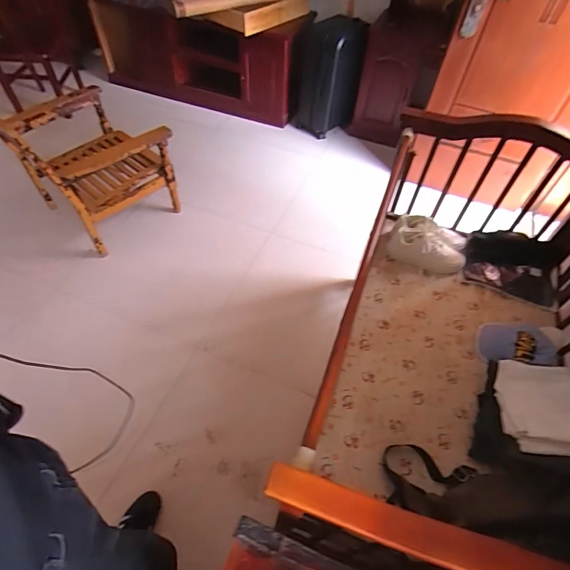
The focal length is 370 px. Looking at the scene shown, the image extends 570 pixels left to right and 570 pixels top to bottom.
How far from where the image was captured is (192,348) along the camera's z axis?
1686 mm

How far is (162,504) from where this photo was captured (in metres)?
1.291

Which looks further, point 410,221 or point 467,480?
point 410,221

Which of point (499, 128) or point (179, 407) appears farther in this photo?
point (179, 407)

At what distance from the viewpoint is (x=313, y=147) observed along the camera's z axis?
260.2 centimetres

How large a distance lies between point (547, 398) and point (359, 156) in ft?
6.402

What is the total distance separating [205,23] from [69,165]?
112.8cm

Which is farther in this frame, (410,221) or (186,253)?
(186,253)

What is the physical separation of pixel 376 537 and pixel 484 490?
2.018 ft

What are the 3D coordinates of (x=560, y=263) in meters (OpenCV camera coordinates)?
(1.001, -0.078, 1.347)

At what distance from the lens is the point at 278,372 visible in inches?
63.97

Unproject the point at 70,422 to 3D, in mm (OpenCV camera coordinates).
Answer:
(-479, 307, 827)

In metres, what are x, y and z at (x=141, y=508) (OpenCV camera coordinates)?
(-0.495, 0.769, 1.279)

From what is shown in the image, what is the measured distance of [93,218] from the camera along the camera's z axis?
1726mm

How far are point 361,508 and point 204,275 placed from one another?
171.7 cm

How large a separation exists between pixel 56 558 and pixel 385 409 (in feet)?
2.686

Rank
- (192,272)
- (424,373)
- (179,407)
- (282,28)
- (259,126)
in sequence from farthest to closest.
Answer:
1. (259,126)
2. (282,28)
3. (192,272)
4. (179,407)
5. (424,373)

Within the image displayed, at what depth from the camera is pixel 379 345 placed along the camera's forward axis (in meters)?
1.173

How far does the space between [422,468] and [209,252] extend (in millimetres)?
1571

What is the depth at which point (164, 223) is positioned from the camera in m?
2.181

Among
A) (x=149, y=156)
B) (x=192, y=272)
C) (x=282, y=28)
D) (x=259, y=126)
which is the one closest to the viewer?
(x=149, y=156)

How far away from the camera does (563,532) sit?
83.1cm

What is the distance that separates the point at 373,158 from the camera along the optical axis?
2497mm
